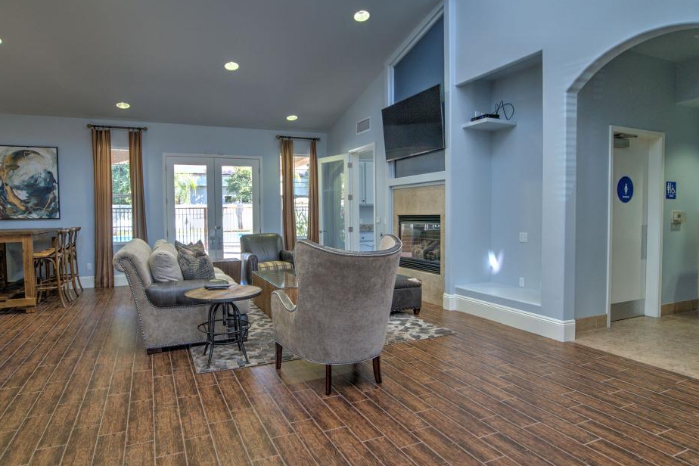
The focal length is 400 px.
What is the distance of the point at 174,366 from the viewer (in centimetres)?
319

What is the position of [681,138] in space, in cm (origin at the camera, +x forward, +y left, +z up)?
(481, -385, 111)

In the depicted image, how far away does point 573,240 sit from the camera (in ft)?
12.7

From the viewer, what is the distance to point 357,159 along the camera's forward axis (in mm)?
7093

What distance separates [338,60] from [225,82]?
5.99 feet

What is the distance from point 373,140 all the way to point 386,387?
4721 mm

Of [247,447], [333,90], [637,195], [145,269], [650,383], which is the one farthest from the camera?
[333,90]

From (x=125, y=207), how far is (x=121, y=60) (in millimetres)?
2787

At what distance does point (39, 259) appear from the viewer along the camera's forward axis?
5.85 m

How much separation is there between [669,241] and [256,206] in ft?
21.4

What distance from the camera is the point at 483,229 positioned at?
16.8 ft

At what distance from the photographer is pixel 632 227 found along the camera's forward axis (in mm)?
4661

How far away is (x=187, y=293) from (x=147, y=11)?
343 cm

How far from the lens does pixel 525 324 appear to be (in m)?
4.18

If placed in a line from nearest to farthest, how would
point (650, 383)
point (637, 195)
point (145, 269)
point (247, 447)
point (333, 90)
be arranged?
point (247, 447)
point (650, 383)
point (145, 269)
point (637, 195)
point (333, 90)

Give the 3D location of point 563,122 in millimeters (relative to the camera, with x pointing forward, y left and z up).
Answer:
(3759, -1962, 1019)

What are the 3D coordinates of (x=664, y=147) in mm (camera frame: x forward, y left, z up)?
(4649, -3535, 963)

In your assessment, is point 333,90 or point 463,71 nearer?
point 463,71

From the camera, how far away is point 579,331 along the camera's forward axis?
4.15 m

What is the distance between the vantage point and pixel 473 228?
16.6 feet

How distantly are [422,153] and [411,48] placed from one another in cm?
159

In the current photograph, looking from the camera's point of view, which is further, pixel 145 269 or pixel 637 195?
pixel 637 195

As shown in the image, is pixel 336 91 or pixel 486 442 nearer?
pixel 486 442
